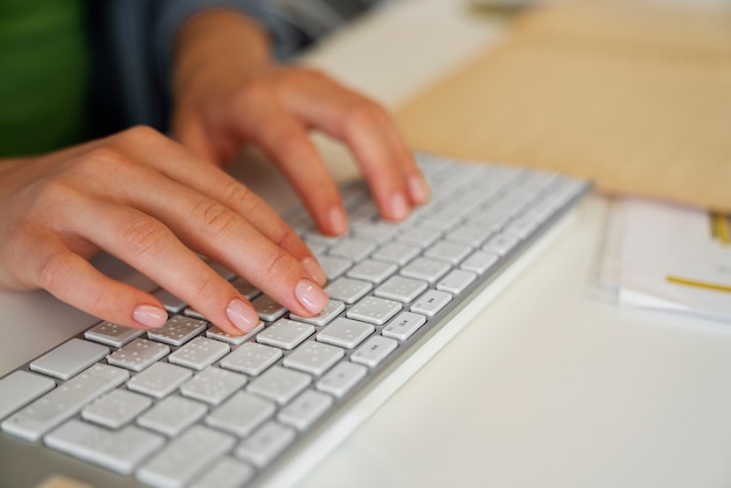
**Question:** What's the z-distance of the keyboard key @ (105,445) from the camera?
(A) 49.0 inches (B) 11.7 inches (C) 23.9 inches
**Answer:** B

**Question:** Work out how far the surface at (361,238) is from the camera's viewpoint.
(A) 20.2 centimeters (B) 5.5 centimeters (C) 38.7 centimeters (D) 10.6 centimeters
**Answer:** C

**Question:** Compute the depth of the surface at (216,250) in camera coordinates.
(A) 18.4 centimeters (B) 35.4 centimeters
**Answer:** B

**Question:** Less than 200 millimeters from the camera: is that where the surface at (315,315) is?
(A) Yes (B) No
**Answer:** B

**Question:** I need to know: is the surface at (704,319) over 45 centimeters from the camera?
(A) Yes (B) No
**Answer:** B

